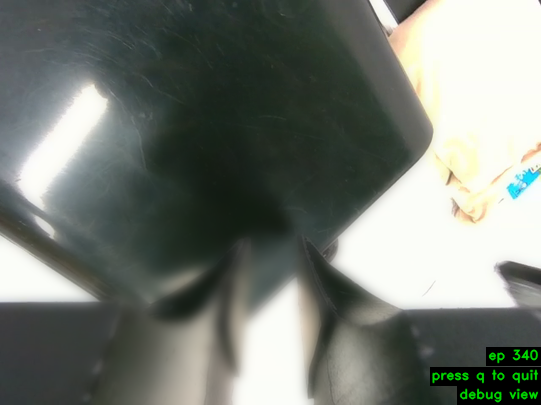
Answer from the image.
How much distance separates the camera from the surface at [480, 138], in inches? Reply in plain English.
The distance from the camera to the surface at [480, 138] comes out to 13.6 in.
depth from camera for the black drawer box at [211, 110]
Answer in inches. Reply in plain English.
Along the camera's viewing axis, the black drawer box at [211, 110] is 5.1 in out.
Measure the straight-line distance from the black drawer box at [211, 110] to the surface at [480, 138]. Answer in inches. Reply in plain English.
The direct distance between the black drawer box at [211, 110] and the surface at [480, 138] works out to 12.7 in.
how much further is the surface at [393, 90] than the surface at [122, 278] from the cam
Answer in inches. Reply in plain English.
Measured from the camera, the surface at [393, 90] sits behind the surface at [122, 278] by 0.8 in.
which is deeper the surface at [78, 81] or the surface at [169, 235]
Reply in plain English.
When the surface at [78, 81] and the surface at [169, 235] are compared by camera distance, the farther is the surface at [169, 235].
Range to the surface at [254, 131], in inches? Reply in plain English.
The estimated depth of the surface at [254, 131] from the camera is 5.4 in.
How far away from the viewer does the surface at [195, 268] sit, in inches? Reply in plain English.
From where the picture was taken, the surface at [195, 268] is about 5.8 in away.
